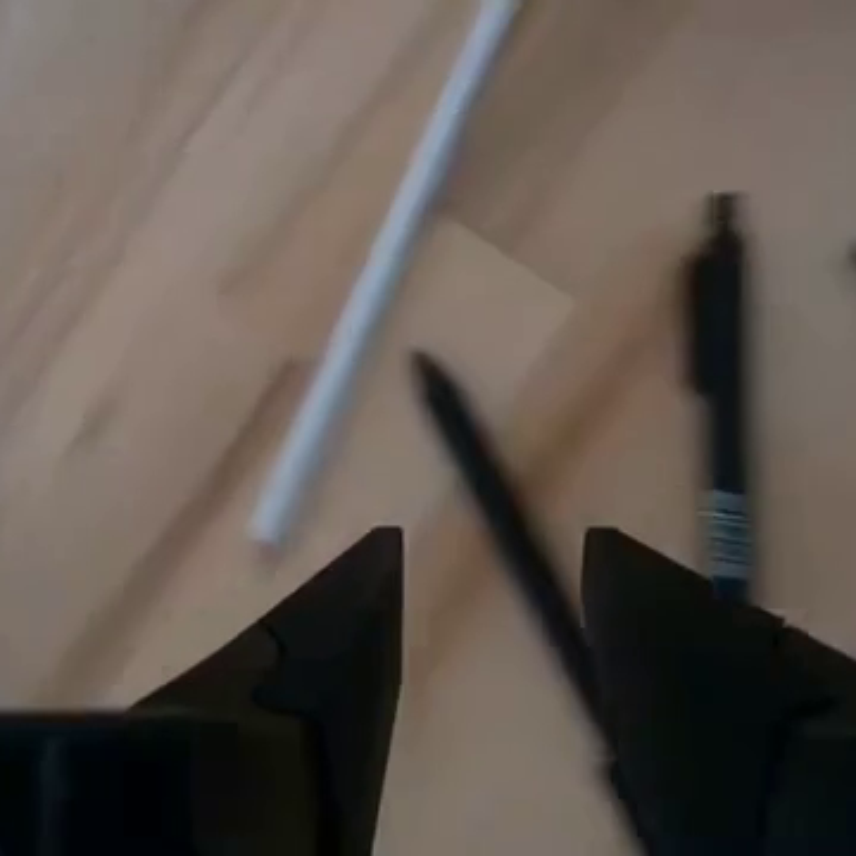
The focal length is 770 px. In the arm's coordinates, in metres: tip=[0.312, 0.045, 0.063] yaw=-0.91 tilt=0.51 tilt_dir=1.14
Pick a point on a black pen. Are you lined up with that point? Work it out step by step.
Black pen: pixel (488, 498)
Where the gripper would land: (554, 547)
Offset right in the picture ~ -0.015 m
Offset up in the picture ~ 0.012 m
Picture right, in the arm's axes = (cos(yaw), sin(yaw)) = (cos(-0.91), sin(-0.91)) = (0.614, -0.790)
Picture up, in the arm's axes = (-sin(yaw), cos(yaw)) = (0.790, 0.614)
Move = offset right * picture right + offset up * picture up = -0.015 * (0.614, -0.790) + 0.012 * (0.790, 0.614) = (0.000, 0.019) m
Goal = tip + move = (0.312, 0.045) + (0.000, 0.019) = (0.312, 0.064) m
Length of the move = sqrt(0.000**2 + 0.019**2) = 0.019 m
Lined up (within 0.02 m)? 0.019 < 0.02, so yes
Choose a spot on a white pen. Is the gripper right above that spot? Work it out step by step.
White pen: pixel (381, 272)
Where the gripper would land: (554, 547)
Offset right in the picture ~ -0.040 m
Offset up in the picture ~ 0.066 m
Picture right, in the arm's axes = (cos(yaw), sin(yaw)) = (cos(-0.91), sin(-0.91)) = (0.614, -0.790)
Picture up, in the arm's axes = (-sin(yaw), cos(yaw)) = (0.790, 0.614)
Move = offset right * picture right + offset up * picture up = -0.040 * (0.614, -0.790) + 0.066 * (0.790, 0.614) = (0.028, 0.072) m
Goal = tip + move = (0.312, 0.045) + (0.028, 0.072) = (0.340, 0.117) m
Length of the move = sqrt(0.028**2 + 0.072**2) = 0.077 m
Lined up (within 0.02 m)? 0.077 >= 0.02, so no
